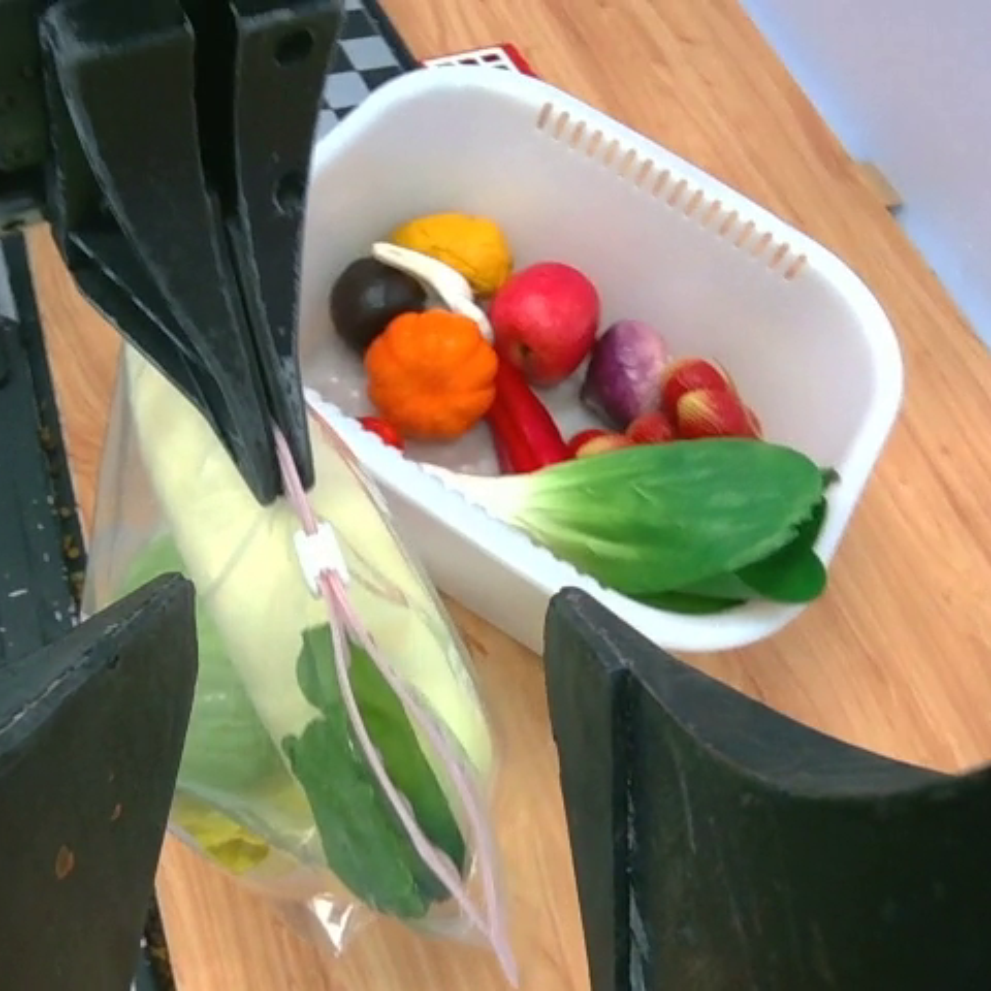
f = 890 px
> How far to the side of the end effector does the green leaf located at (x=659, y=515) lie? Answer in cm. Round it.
Right by 13cm.
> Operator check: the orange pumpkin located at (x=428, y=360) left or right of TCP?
Right.
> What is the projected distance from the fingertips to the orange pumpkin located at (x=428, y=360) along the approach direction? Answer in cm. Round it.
About 31cm.
